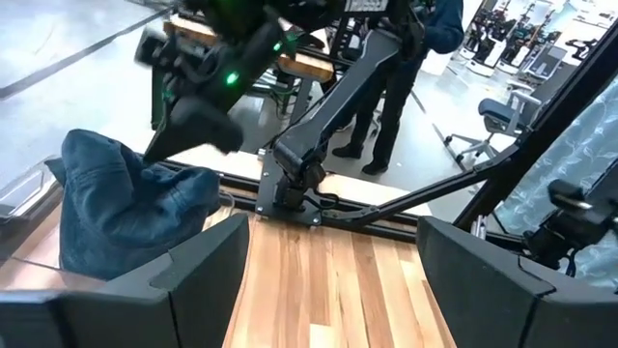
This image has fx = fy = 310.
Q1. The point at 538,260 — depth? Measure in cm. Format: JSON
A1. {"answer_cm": 75.0}

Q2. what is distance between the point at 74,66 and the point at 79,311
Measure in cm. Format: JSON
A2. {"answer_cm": 327.9}

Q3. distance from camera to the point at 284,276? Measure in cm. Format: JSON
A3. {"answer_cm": 51.2}

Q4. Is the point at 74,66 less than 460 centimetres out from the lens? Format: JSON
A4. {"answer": true}

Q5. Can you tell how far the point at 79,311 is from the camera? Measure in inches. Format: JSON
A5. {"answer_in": 1.4}

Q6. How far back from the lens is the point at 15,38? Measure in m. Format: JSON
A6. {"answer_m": 2.599}

